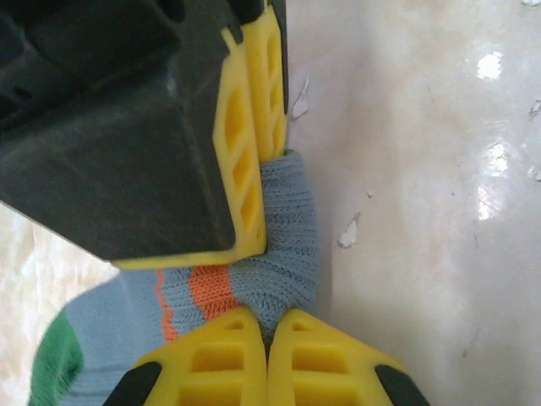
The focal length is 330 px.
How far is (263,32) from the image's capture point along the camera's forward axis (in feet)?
0.235

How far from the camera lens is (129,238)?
0.224ft

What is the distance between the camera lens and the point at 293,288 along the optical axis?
0.089 m

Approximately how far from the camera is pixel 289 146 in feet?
0.412

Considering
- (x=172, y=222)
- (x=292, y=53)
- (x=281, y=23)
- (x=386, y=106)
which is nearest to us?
(x=172, y=222)

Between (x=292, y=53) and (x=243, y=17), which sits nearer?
(x=243, y=17)

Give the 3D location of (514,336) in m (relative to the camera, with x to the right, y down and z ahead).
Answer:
(0.061, 0.032, 0.080)

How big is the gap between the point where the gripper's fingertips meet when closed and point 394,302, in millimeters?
38

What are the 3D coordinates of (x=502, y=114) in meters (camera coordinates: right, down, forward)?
(0.063, -0.024, 0.088)

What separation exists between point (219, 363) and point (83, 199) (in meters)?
0.044

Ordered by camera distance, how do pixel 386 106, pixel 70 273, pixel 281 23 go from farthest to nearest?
pixel 70 273 → pixel 386 106 → pixel 281 23

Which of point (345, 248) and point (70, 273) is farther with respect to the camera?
point (70, 273)

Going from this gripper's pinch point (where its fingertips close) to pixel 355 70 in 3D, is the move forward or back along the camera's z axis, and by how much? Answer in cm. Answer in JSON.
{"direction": "forward", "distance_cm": 2.0}

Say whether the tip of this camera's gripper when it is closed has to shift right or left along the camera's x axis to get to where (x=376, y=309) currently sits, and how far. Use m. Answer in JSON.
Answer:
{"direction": "right", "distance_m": 0.033}

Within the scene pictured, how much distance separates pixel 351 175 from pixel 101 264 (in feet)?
0.501

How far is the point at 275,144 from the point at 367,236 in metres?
0.040

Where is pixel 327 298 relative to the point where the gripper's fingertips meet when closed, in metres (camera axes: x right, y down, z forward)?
(0.020, -0.004, 0.015)

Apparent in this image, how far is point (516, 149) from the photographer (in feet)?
0.278

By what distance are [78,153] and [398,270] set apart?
87 mm

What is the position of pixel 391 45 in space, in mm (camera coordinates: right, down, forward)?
(41, -52, 108)

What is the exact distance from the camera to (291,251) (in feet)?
0.300

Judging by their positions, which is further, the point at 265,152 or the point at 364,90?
the point at 364,90

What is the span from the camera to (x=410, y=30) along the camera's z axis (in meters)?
0.105

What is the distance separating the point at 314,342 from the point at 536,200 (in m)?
0.065

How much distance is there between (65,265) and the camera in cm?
21.5

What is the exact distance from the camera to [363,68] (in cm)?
11.3

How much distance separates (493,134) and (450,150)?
0.035ft
